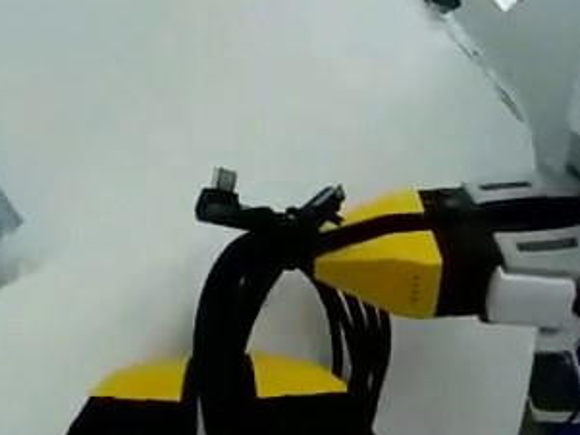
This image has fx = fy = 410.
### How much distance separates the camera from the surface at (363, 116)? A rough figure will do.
33cm, roughly.

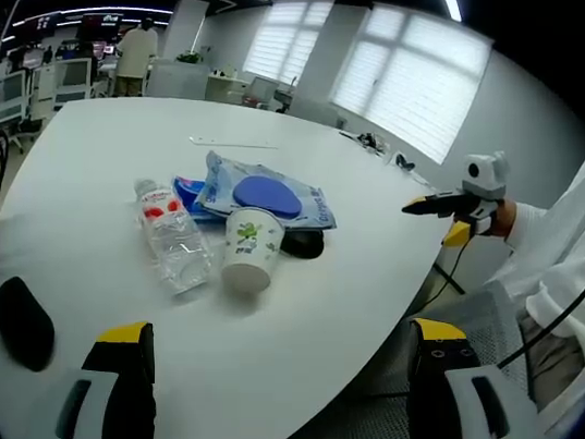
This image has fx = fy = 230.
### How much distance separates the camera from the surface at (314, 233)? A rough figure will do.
37cm, roughly.

